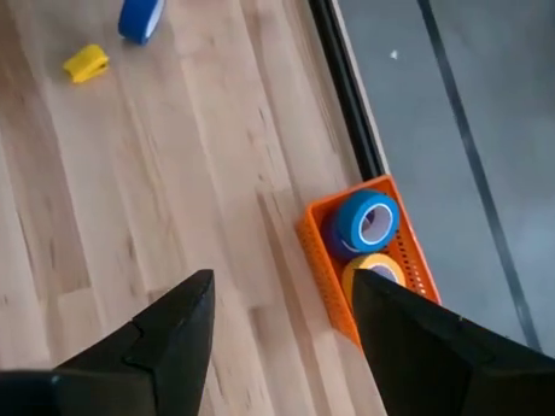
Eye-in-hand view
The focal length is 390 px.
(1) Suppose a robot must pull the blue tape roll seen at (367, 218), not push it, so it lines up with the image centre. Which side of the blue tape roll seen at (367, 218) should the gripper hold, right or left?
Solution: Left
(2) To put the blue tape roll seen at (367, 218) dead centre, is aiming the camera a bit more to the left the correct fix?
Solution: No
(3) Starting from the middle of the photo, should the arm slide left or right to avoid the orange basket seen at (404, 251)?
Solution: Left
